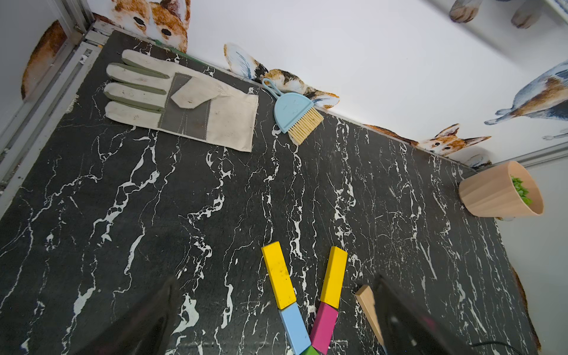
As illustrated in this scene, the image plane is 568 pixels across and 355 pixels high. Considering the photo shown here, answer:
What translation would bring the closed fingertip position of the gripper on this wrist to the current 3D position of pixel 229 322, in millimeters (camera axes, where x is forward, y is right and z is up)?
(189, -69, -150)

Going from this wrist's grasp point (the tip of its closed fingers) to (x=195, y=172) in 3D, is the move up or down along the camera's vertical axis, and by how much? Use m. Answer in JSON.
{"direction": "up", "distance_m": 0.052}

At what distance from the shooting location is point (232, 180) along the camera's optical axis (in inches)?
13.85

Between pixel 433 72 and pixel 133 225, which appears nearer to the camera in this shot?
pixel 133 225

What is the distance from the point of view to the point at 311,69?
1.435 feet

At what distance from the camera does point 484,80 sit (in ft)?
1.379

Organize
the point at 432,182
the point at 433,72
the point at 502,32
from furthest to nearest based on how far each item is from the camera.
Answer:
1. the point at 432,182
2. the point at 433,72
3. the point at 502,32

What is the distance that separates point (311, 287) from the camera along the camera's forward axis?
0.343 metres

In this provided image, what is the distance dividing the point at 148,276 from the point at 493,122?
816 mm

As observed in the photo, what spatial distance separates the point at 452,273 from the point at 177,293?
24.60 inches

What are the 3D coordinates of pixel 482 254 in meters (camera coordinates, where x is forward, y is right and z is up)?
(0.537, 0.555, -0.208)

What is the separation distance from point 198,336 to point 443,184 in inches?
26.99

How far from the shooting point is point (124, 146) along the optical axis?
12.09 inches

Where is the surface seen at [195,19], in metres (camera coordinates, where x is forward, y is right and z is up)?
(0.369, -0.152, 0.268)

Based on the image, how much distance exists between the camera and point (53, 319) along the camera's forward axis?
0.739 feet

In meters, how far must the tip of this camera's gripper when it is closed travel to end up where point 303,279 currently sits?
0.279

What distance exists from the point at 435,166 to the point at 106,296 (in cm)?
78.1

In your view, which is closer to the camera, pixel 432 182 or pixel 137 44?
pixel 137 44

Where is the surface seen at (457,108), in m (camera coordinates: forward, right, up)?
(0.487, 0.441, 0.149)

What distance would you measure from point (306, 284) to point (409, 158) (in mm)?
446

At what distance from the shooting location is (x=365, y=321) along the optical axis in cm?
35.9

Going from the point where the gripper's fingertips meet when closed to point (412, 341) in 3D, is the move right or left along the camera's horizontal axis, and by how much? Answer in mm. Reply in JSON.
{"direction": "right", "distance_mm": 51}

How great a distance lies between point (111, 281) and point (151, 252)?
0.050 m

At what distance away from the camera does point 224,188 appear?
34.2 cm

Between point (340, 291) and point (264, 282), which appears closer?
point (264, 282)

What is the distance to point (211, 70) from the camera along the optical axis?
0.417 meters

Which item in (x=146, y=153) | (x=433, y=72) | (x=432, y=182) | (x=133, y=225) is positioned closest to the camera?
(x=133, y=225)
